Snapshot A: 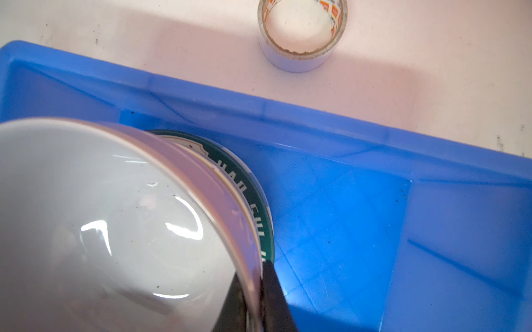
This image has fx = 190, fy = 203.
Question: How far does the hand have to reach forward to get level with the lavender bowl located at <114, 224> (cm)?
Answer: 2.6

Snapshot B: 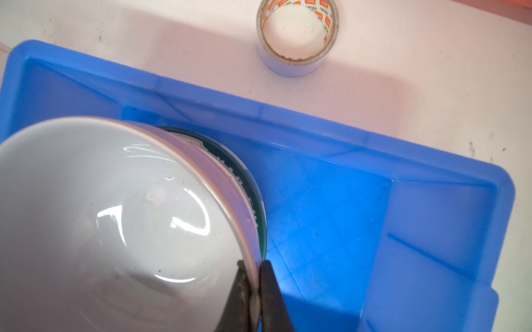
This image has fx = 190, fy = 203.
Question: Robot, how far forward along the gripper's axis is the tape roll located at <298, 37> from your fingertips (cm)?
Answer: 20.2

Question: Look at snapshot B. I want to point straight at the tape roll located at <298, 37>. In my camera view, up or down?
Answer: up

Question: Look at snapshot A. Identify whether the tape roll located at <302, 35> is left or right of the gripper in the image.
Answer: right

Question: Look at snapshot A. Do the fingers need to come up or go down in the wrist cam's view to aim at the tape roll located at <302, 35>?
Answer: up

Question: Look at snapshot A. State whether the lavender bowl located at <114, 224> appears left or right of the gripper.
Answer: left

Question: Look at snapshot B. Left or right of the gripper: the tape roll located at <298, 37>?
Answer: right

